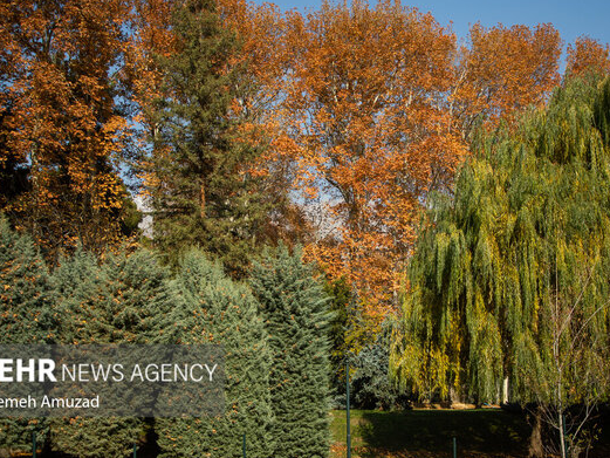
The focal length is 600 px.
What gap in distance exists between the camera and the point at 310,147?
31.3 m

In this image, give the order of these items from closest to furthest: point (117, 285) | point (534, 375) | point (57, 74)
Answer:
point (534, 375), point (117, 285), point (57, 74)

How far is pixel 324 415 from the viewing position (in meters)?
17.5

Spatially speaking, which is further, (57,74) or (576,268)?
(57,74)

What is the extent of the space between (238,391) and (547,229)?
29.9 ft

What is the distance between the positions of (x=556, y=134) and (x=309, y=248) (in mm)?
14267

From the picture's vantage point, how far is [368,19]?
100 feet

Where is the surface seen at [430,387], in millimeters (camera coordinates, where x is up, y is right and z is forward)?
(-4536, 3601, 17148)

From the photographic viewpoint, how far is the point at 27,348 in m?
15.8

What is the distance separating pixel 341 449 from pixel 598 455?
836cm

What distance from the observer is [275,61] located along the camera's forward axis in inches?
1323

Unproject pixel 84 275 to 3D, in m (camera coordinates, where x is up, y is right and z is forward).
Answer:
(-1.27, -5.97, 16.96)

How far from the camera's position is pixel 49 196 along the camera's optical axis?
24.9 metres

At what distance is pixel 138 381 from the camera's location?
15766 mm

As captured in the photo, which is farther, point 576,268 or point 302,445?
point 302,445

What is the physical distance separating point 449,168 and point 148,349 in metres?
18.5

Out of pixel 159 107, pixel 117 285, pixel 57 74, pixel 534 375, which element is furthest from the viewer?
pixel 159 107

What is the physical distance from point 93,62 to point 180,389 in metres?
17.9

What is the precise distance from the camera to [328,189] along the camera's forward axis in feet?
106

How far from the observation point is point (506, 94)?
108ft

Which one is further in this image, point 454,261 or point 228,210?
point 228,210

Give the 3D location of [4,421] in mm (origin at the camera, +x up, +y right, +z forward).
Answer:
(-4524, -7067, 14886)

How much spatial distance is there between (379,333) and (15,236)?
44.0 feet
